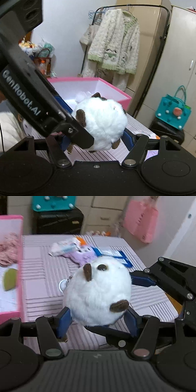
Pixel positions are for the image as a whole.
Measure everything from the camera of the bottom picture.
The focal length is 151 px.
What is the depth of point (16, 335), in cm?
7.1
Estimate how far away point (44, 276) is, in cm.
36.8
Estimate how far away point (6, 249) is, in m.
0.333
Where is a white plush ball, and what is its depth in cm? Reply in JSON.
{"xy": [98, 290], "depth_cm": 13.4}
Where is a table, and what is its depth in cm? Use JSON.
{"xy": [40, 278], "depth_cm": 36.0}
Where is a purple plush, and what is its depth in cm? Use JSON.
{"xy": [82, 254], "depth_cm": 42.0}
